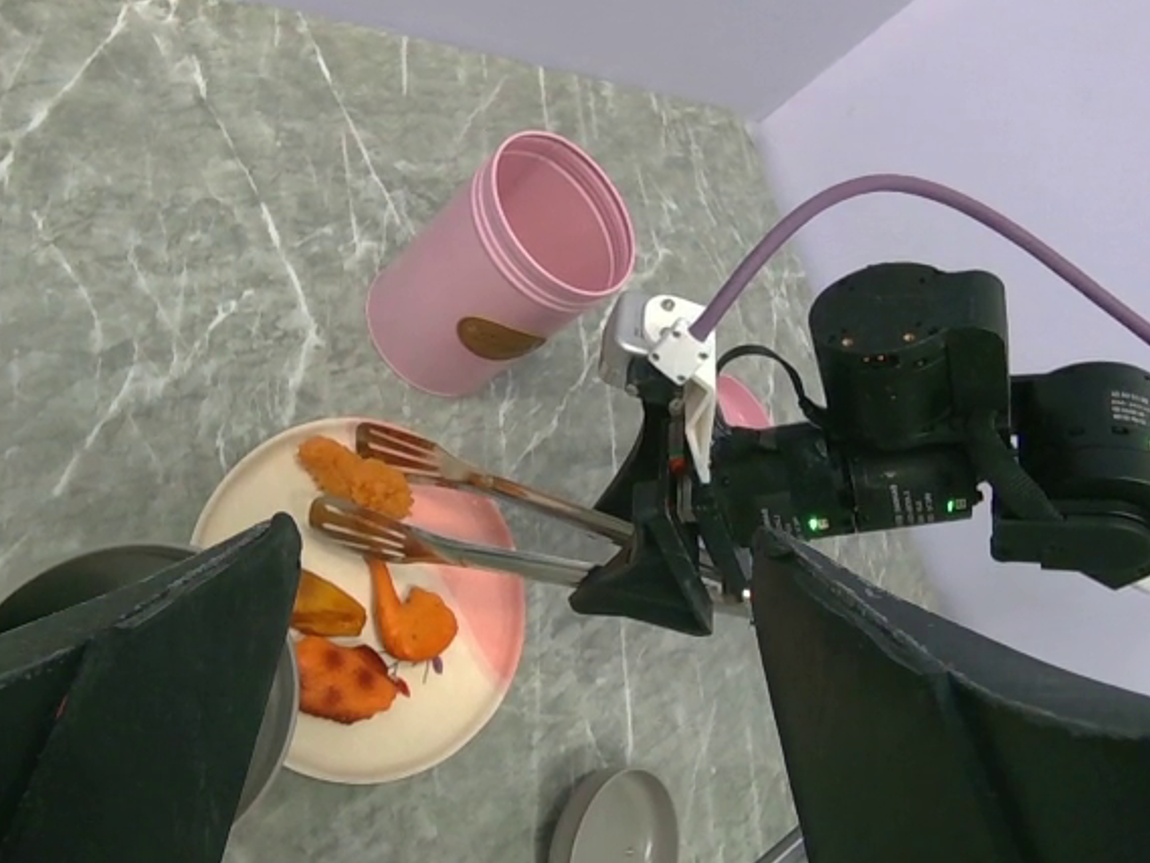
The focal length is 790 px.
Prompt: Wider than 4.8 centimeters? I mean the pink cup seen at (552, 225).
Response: Yes

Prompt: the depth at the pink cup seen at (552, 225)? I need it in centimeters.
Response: Its depth is about 51.8 centimeters.

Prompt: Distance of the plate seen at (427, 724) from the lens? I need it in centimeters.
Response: Looks like 45.7 centimeters.

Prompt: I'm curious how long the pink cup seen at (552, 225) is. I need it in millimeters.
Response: It's 186 millimeters long.

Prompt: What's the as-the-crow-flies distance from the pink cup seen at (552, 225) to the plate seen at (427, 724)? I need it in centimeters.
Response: It comes to 32.0 centimeters.

